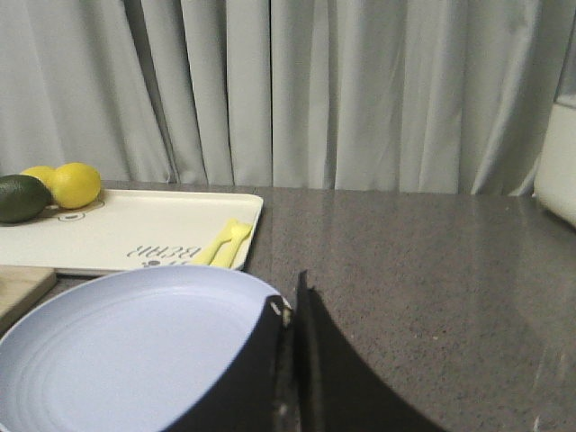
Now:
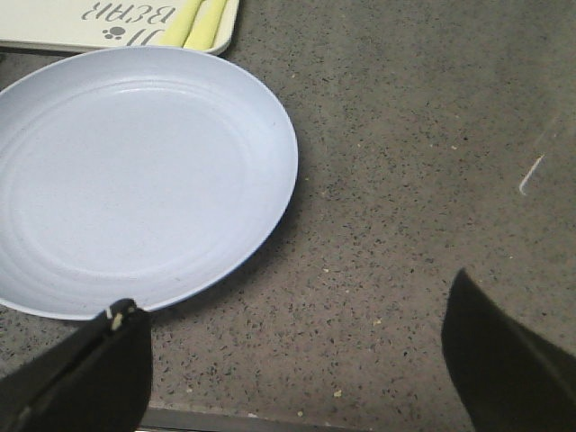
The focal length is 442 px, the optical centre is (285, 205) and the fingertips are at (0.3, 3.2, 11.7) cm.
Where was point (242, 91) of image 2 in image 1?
[252, 293]
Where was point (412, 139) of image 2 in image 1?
[398, 332]
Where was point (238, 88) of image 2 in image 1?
[249, 291]
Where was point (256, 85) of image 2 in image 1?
[265, 288]
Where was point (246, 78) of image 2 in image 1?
[256, 284]
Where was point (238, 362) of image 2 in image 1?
out of view
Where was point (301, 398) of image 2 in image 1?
out of view
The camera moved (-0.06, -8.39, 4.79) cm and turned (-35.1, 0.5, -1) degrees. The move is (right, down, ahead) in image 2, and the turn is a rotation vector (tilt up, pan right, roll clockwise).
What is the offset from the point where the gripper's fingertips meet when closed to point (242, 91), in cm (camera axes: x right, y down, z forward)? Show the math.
Match in image 1: (252, 293)
Lens distortion: small
With the camera's turn undone = (252, 293) rotated by (35.1, -0.5, 1) degrees = (246, 9)
Disparity in y = 9 - 91 = -82 px
Pixels from centre = 9 - 205 = -196 px
Depth = (focal length * move down - pixels from centre * move ahead) / disparity = (442 * (-8.39) - (-196) * 4.79) / (-82) = (-3708.38 - (-938.84)) / (-82) = -2769.54 / (-82) = 33.8 cm
Right of the camera = (x - centre x) * depth / focal length = (242 - 285) * 33.8 / 442 = -3.3 cm
Down from the camera = (y - centre y) * depth / focal length = (91 - 205) * 33.8 / 442 = -8.7 cm
From the fingertips = (right, down, depth) - fingertips = (-3.3, -8.7, 33.8) - (0.3, 3.2, 11.7) = (-3.6, -11.9, 22.1) cm
Would the fingertips close on that exact spot? no
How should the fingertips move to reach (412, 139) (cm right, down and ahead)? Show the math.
Match in image 1: (398, 332)
Lens distortion: small
With the camera's turn undone = (398, 332) rotated by (35.1, -0.5, 1) degrees = (396, 54)
Disparity in y = 54 - 139 = -85 px
Pixels from centre = 54 - 205 = -151 px
Depth = (focal length * move down - pixels from centre * move ahead) / disparity = (442 * (-8.39) - (-151) * 4.79) / (-85) = (-3708.38 - (-723.29)) / (-85) = -2985.09 / (-85) = 35.1 cm
Right of the camera = (x - centre x) * depth / focal length = (412 - 285) * 35.1 / 442 = 10.1 cm
Down from the camera = (y - centre y) * depth / focal length = (139 - 205) * 35.1 / 442 = -5.2 cm
From the fingertips = (right, down, depth) - fingertips = (10.1, -5.2, 35.1) - (0.3, 3.2, 11.7) = (9.8, -8.4, 23.4) cm
Would the fingertips close on that exact spot? no
